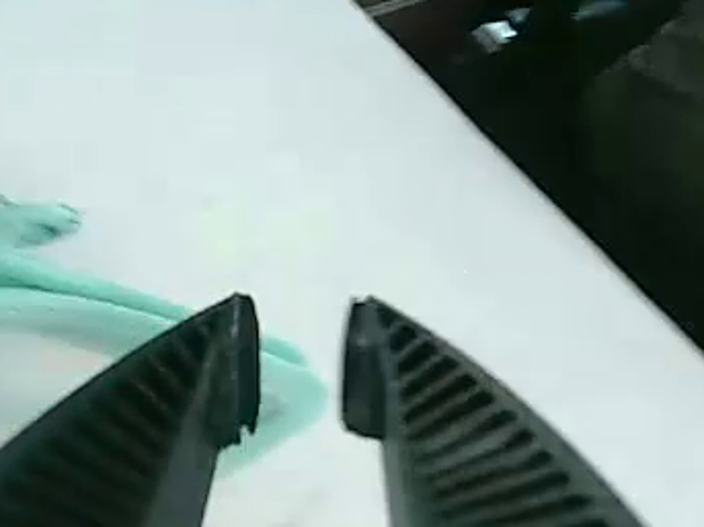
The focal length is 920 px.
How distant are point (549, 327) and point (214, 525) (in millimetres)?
210

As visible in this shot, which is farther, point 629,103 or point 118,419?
point 629,103

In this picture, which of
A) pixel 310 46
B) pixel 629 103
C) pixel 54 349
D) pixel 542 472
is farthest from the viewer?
pixel 629 103

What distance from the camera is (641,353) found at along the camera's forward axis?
1.637 ft

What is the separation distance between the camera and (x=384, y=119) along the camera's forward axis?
1.652ft

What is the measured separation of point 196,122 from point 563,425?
22.6 cm

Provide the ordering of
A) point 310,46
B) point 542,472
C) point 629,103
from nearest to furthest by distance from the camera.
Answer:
point 542,472 → point 310,46 → point 629,103

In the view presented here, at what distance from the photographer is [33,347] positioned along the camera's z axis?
34.6 cm

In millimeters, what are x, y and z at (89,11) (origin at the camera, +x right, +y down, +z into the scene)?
(-130, -124, 443)

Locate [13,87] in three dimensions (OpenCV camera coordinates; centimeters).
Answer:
(-15.0, -7.8, 39.9)

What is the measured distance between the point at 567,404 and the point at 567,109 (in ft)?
1.411

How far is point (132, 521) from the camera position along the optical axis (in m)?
0.088

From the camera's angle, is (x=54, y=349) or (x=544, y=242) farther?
(x=544, y=242)

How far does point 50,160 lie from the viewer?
38.9cm

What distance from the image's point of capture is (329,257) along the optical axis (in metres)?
0.435

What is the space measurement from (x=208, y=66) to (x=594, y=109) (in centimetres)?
44.5

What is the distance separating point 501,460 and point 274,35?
1.405 ft

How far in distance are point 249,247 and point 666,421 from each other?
0.754 ft

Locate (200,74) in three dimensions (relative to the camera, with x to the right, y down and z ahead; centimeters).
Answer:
(-7.7, -9.5, 45.7)

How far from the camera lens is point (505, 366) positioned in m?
0.450

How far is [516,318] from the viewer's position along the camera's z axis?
0.470 meters

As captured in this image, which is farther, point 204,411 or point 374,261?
point 374,261

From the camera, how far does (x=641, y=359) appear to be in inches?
19.53
